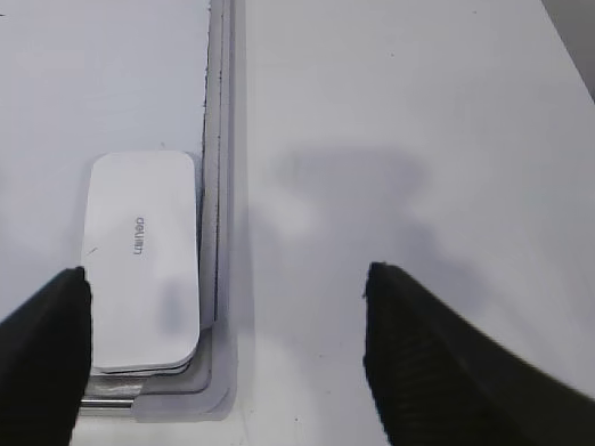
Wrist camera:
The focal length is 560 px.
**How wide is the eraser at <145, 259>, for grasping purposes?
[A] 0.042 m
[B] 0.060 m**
[B]

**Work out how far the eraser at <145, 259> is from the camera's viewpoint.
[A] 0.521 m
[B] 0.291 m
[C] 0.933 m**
[B]

